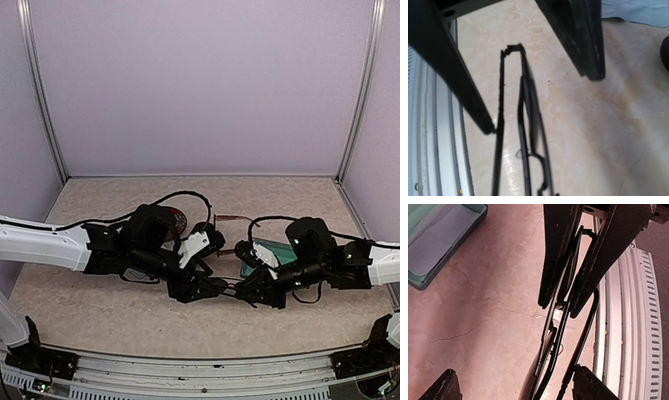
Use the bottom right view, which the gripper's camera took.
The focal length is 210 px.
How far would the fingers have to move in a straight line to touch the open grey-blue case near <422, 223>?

23.5 centimeters

